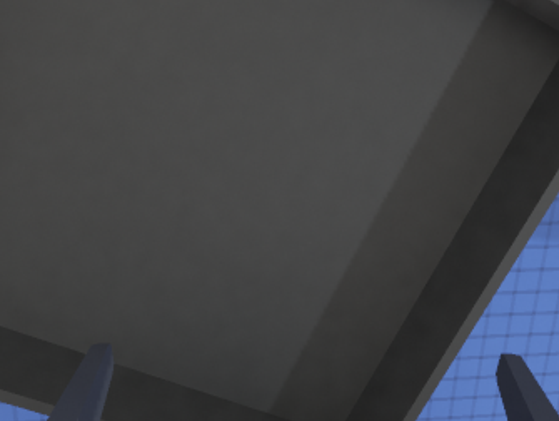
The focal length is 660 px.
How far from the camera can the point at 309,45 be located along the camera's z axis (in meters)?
0.315

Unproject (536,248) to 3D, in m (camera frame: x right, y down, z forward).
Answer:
(0.145, 0.021, 0.372)

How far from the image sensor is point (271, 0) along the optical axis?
30.6 centimetres

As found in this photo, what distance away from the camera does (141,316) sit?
351mm

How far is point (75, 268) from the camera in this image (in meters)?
0.337

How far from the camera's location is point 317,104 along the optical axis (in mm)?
325

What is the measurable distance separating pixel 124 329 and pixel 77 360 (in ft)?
0.093

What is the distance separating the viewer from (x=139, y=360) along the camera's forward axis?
0.360m

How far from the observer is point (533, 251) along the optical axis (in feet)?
1.223

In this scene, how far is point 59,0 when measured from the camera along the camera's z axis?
0.294 meters

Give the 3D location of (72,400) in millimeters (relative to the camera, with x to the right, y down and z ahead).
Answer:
(-41, 38, 131)
